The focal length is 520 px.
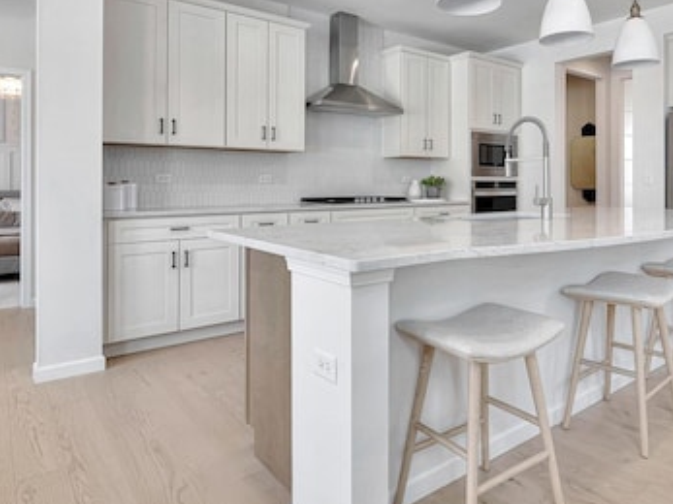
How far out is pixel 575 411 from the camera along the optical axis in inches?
90.3

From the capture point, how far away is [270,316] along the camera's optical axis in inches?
72.7

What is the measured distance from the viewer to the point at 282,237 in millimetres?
1703

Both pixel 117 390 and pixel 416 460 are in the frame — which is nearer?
pixel 416 460

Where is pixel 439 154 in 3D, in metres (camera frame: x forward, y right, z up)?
(5.20, 1.09, 1.02)

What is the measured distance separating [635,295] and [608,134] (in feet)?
17.0

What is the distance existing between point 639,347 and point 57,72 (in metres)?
3.17

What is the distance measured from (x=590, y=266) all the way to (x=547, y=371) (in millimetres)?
522

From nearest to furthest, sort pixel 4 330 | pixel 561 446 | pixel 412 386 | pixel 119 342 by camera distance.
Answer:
pixel 412 386
pixel 561 446
pixel 119 342
pixel 4 330

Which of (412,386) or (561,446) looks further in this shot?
(561,446)

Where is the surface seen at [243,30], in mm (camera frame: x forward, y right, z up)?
(3952, -680, 1697)

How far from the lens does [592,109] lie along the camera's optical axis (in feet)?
21.5

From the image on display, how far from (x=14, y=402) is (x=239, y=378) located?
103cm

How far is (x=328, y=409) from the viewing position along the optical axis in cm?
143

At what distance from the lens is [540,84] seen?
5.25m

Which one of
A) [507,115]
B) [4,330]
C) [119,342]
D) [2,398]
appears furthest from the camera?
[507,115]

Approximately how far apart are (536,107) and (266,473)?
4730 mm

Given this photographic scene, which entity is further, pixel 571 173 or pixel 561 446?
pixel 571 173

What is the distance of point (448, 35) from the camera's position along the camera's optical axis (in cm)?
527

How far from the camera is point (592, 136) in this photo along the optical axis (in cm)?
642

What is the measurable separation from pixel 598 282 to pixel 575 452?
69 centimetres

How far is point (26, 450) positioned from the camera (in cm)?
235

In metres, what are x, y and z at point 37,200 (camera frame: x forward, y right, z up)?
(3.05, -1.56, 0.30)
